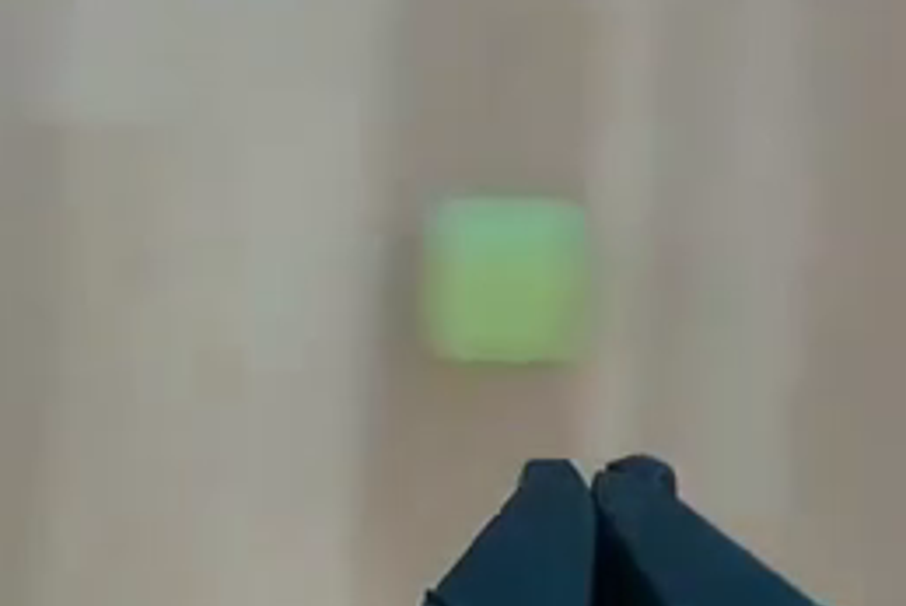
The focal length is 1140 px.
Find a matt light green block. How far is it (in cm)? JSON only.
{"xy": [501, 278], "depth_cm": 25.0}
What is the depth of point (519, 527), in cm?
8.7
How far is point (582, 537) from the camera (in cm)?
8.5
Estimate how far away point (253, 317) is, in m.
0.248
